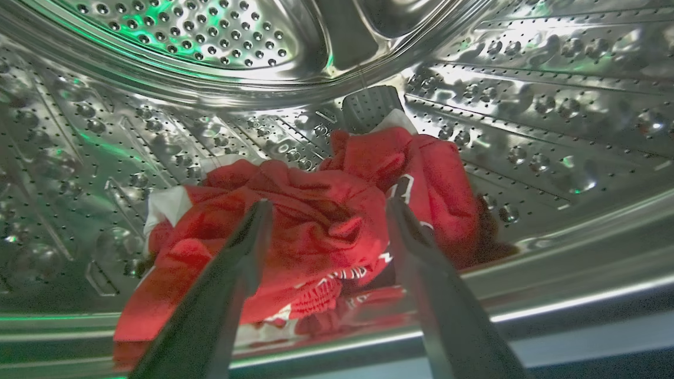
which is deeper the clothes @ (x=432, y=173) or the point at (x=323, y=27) The point at (x=323, y=27)
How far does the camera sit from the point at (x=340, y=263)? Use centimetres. 14.6 centimetres
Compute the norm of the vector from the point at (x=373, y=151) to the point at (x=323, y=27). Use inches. 7.6 inches
